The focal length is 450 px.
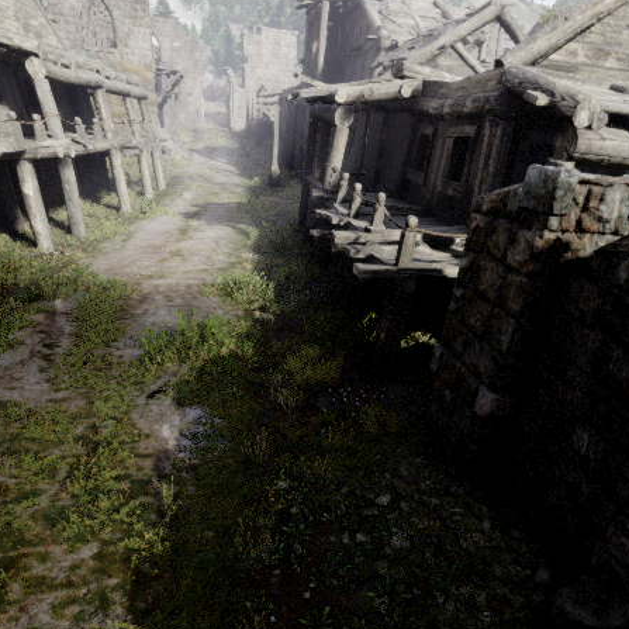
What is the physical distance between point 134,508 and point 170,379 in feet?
8.36

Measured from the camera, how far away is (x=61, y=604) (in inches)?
140

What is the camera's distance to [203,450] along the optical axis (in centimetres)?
533

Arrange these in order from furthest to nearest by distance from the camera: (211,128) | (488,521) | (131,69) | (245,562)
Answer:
(211,128) → (131,69) → (488,521) → (245,562)

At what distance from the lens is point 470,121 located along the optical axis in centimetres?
989

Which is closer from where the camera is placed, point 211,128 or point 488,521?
point 488,521

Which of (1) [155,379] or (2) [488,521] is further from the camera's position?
(1) [155,379]

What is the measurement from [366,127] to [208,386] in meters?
13.9

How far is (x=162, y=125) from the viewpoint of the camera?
181 ft

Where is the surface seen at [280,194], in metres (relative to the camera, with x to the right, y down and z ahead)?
(-1.94, -6.93, 27.01)

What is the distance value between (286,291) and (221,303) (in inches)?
76.7

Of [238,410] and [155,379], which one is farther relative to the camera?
[155,379]

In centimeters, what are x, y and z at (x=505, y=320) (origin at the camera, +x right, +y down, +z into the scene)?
(200, 7, 463)

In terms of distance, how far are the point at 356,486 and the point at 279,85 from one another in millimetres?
59169

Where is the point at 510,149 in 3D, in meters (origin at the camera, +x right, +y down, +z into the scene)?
(3.85, -3.20, 8.91)

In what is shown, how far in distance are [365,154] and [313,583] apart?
16.3m

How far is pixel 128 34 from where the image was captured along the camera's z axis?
31271 mm

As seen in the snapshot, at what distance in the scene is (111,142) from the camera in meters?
17.1

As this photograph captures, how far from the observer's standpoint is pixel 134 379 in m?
6.79

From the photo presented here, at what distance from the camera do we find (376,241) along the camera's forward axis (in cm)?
905

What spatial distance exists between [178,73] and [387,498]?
3568 centimetres

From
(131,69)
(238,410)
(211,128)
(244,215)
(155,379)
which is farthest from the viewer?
(211,128)

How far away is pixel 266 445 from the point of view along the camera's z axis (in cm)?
580
